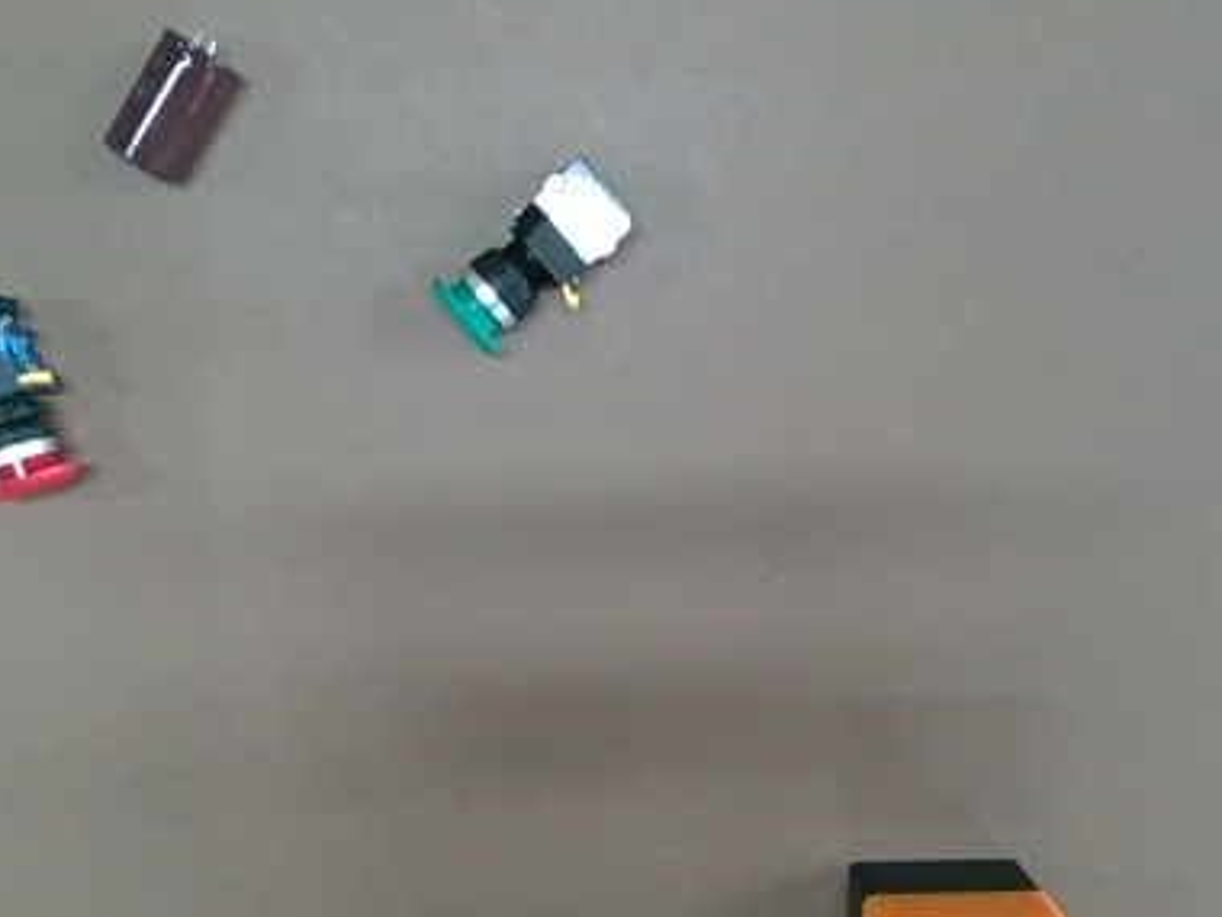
<question>If the dark purple block at (168, 104) and the green-capped button at (525, 262) traded places, would the dark purple block at (168, 104) then be on the left or right of the green-capped button at (525, 262) in the photo?</question>
<answer>right</answer>
<question>Compared with panning left, does panning the camera right carry less or more chance of the dark purple block at (168, 104) blocking the middle of the view?</question>
<answer>less</answer>
